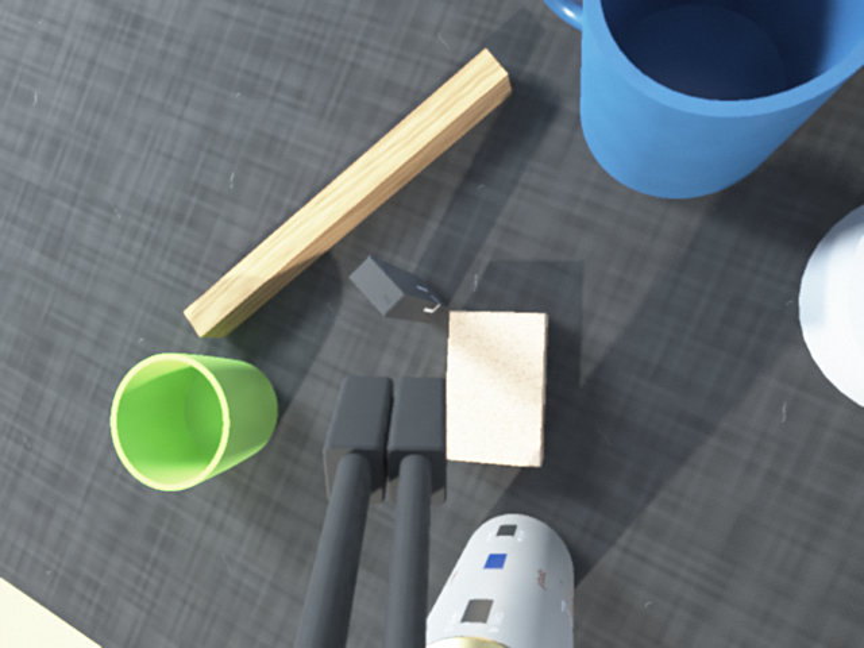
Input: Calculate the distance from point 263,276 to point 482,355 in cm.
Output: 12
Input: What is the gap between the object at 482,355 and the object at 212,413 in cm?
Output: 10
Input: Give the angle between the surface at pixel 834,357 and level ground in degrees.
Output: 90
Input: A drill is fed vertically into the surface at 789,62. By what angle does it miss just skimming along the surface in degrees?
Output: 2
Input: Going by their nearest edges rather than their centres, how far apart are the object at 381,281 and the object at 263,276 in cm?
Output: 4
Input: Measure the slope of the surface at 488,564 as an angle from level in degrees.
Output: 90
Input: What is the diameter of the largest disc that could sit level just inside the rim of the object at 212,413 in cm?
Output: 6
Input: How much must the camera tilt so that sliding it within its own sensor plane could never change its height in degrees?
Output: 14
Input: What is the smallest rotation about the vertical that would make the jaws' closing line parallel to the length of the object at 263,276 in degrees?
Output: 38
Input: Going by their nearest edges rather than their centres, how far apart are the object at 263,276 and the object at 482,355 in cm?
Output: 7
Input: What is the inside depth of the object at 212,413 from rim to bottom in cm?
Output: 5
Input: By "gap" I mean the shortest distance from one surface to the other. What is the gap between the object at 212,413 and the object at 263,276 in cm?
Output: 1
